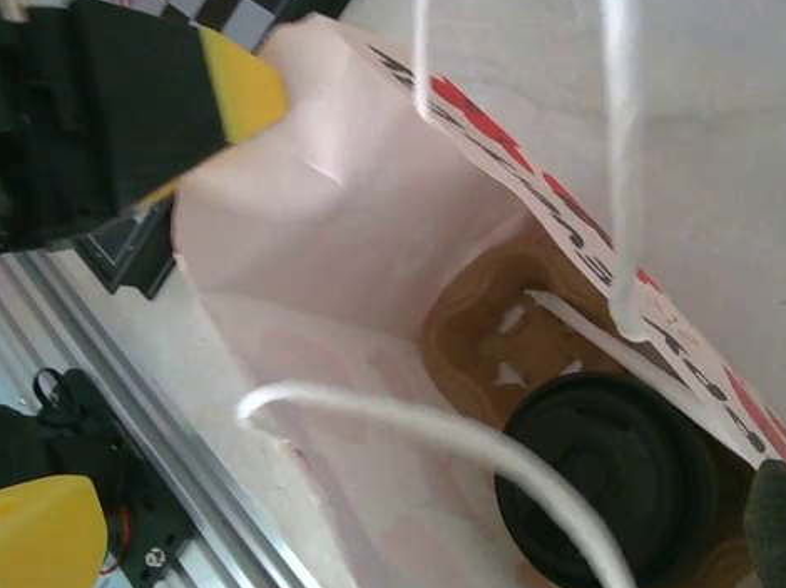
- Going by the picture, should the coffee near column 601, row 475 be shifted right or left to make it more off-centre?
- Right
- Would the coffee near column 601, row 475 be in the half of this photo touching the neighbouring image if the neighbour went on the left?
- No
